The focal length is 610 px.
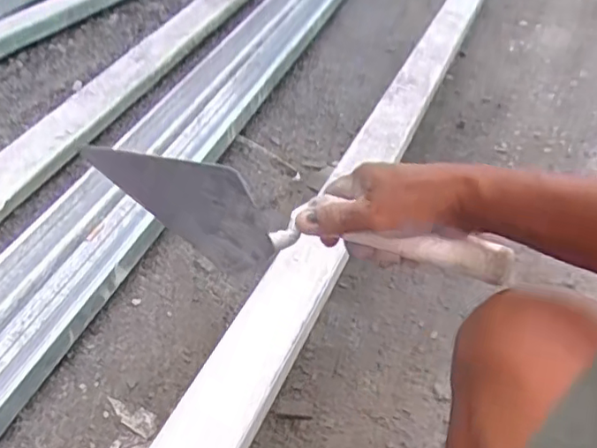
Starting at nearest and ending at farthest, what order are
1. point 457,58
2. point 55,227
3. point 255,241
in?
point 255,241 → point 55,227 → point 457,58

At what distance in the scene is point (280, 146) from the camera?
1385 mm

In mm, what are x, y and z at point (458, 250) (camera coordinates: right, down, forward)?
(126, 20, 476)

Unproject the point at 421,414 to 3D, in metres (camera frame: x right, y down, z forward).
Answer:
(0.174, 0.269, 0.859)

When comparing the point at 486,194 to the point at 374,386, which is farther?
the point at 374,386

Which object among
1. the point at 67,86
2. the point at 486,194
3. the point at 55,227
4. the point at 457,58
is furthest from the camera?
the point at 457,58

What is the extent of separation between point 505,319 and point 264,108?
1165mm

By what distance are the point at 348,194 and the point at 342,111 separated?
1.052 meters

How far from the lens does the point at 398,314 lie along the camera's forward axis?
99.8 centimetres

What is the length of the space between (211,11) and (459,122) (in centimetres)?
72.5

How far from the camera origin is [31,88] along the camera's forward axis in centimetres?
130.7

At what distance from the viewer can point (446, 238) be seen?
0.475m

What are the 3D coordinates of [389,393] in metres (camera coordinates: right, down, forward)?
(0.132, 0.248, 0.885)

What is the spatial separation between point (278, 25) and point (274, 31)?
0.084 ft

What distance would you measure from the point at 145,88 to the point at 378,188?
1052mm

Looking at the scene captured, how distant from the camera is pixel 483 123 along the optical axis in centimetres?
143.6

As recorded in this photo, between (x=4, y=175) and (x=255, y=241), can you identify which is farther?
(x=4, y=175)

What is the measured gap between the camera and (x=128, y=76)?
1.313 meters

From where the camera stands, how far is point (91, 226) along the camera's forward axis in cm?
100.0

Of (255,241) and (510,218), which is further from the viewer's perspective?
(255,241)

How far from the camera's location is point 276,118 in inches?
57.87

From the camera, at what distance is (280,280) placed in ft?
2.443

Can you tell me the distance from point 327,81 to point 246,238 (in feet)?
3.943
